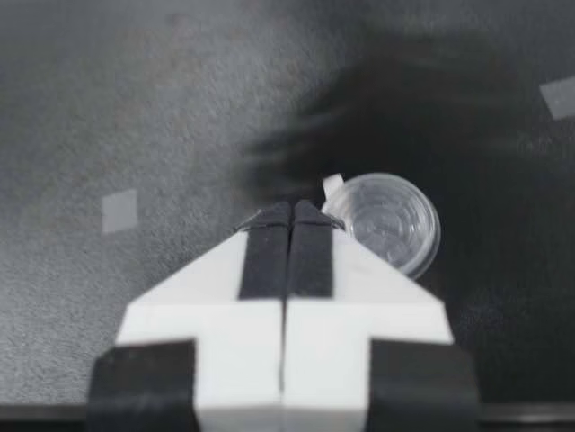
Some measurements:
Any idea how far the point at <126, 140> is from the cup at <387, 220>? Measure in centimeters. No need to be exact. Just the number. 15
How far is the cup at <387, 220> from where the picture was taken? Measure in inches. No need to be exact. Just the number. 9
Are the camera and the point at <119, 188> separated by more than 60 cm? Nope.
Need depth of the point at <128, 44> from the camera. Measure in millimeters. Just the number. 337
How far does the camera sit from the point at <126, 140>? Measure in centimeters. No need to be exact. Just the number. 31
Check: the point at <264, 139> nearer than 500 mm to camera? Yep.
